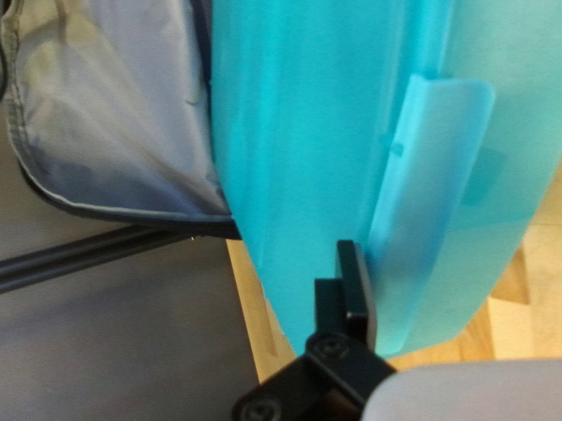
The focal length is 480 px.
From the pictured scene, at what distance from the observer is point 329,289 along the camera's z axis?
0.419 ft

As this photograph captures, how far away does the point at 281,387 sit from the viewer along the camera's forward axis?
9.8 cm

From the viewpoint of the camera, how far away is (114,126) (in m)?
0.326

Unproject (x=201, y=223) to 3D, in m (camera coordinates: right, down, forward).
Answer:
(-0.052, 0.009, 0.309)

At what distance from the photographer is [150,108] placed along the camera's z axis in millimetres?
316

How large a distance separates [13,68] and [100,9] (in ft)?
0.269

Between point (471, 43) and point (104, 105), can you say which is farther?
point (104, 105)

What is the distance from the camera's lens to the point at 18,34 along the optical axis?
0.365 m

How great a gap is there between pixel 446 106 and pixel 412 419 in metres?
0.084

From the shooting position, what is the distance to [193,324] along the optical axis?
2.499ft

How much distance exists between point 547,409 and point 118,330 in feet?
2.336

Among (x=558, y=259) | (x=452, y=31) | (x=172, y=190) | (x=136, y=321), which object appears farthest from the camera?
(x=136, y=321)

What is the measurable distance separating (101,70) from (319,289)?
0.904ft

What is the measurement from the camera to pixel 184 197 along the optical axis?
0.311m

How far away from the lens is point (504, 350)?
0.966ft

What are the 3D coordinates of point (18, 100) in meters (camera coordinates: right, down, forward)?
(-0.192, -0.080, 0.353)

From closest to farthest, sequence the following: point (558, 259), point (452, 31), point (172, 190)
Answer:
point (452, 31)
point (558, 259)
point (172, 190)

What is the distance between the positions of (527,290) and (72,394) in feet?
2.067

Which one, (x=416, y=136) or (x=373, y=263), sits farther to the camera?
(x=373, y=263)

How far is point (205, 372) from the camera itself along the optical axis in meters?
0.768

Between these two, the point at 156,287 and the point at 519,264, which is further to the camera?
the point at 156,287

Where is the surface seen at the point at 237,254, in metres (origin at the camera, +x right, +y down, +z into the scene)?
(-0.054, 0.057, 0.596)

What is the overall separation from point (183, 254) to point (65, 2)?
1.522 ft
